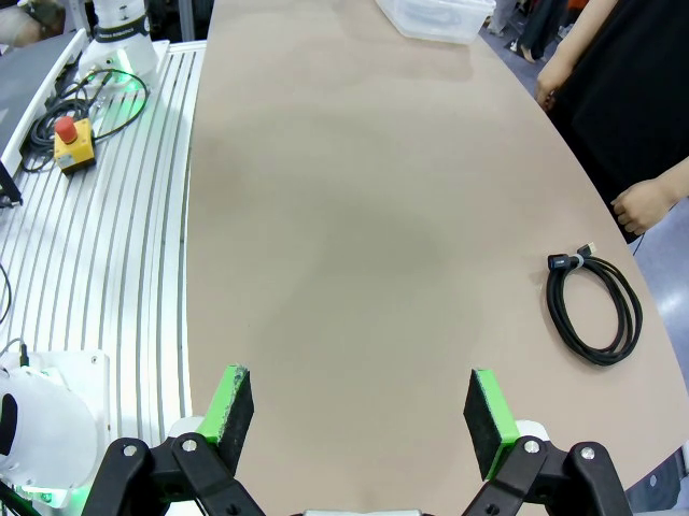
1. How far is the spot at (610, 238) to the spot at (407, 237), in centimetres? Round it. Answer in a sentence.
The distance separating the spot at (610, 238) and the spot at (407, 237) is roughly 33 centimetres.
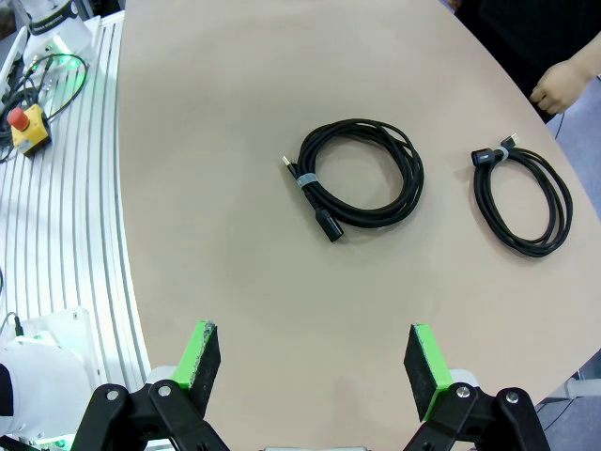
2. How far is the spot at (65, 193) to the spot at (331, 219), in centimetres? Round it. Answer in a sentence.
The distance separating the spot at (65, 193) and the spot at (331, 219) is roughly 50 centimetres.
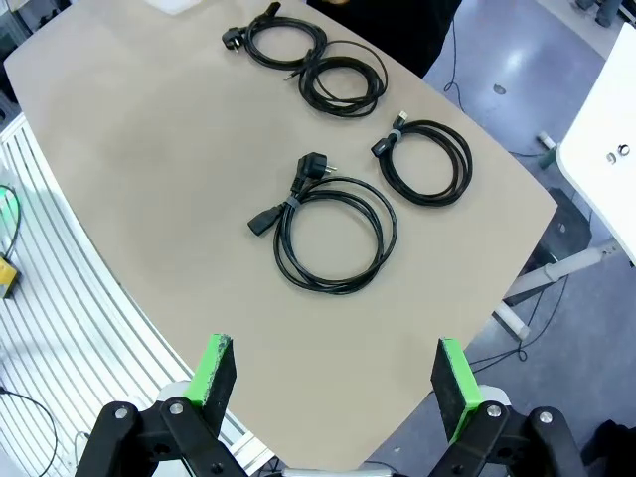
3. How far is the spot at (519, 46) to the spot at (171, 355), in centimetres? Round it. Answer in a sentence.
The distance separating the spot at (519, 46) and the spot at (171, 355) is roughly 265 centimetres.
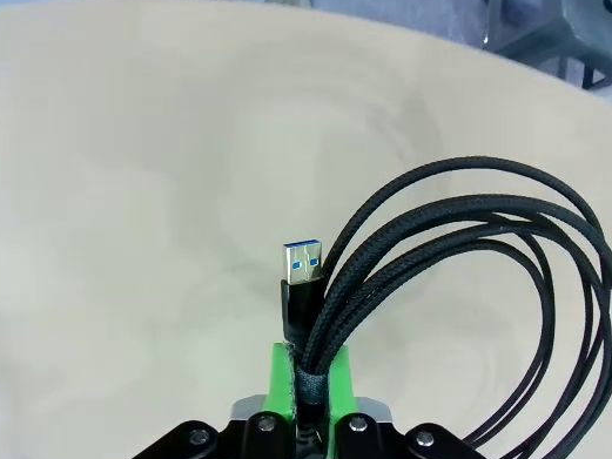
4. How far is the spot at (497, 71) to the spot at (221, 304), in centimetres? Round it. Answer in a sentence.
The distance separating the spot at (497, 71) and the spot at (221, 304) is roughly 23 centimetres.
